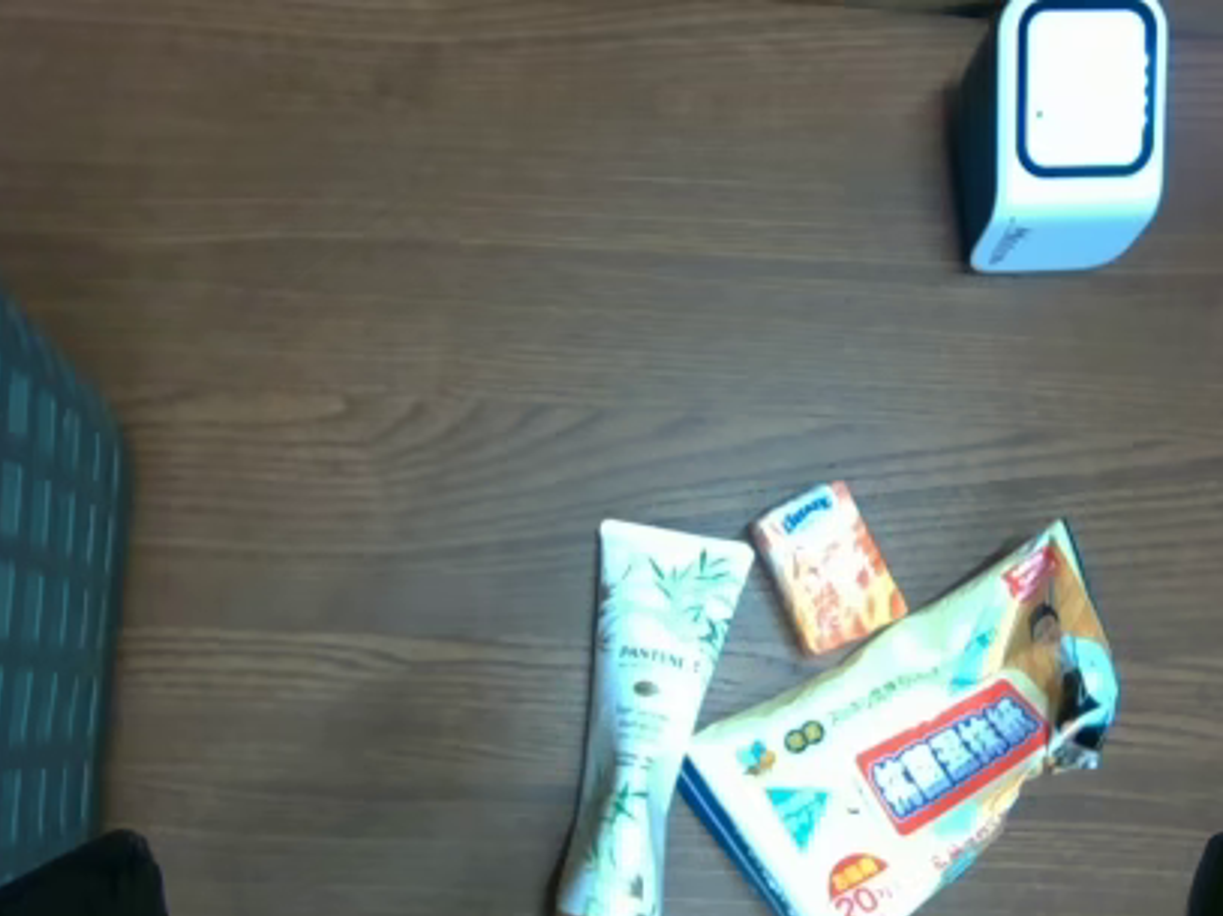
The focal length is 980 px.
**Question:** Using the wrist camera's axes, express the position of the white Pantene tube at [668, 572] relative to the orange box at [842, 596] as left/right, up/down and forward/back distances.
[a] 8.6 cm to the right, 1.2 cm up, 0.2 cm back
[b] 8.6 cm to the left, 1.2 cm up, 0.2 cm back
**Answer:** [b] 8.6 cm to the left, 1.2 cm up, 0.2 cm back

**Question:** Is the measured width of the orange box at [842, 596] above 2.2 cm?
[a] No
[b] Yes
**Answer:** [b] Yes

